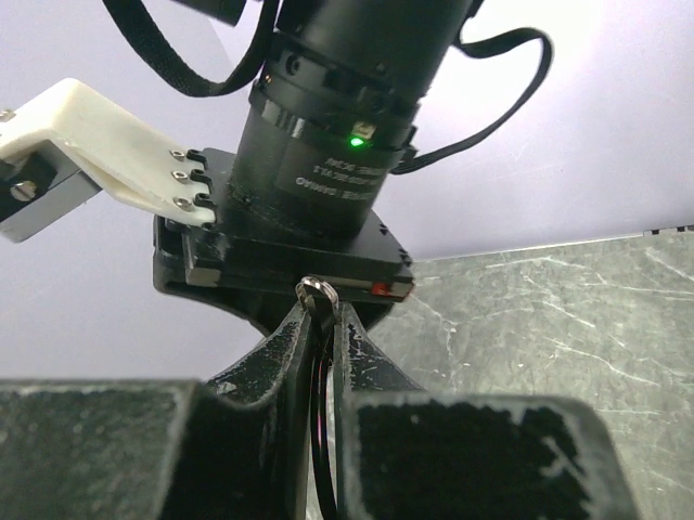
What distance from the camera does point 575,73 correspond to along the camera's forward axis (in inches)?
22.58

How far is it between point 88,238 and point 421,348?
51.3cm

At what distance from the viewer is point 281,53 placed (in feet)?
0.43

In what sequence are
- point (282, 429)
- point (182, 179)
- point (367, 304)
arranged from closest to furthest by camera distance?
point (282, 429), point (182, 179), point (367, 304)

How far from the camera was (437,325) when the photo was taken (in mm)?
634

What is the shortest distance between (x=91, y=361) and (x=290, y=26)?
0.64 meters

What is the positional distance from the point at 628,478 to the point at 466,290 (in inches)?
13.93

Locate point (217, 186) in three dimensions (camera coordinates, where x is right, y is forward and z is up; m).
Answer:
(-0.047, 0.156, 0.028)

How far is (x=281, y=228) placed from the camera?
0.15 m

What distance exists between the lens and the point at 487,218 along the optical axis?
2.512 feet

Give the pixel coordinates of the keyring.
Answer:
(317, 285)

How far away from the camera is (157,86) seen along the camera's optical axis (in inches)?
27.89

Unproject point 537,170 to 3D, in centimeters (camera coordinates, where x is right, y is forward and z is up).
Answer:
(30.5, 67.4, 14.7)

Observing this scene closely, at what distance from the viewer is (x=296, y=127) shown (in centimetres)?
13.7

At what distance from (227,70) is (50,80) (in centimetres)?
31.9

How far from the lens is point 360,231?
0.18 m

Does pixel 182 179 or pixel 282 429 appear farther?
pixel 182 179

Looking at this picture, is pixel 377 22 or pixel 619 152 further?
pixel 619 152
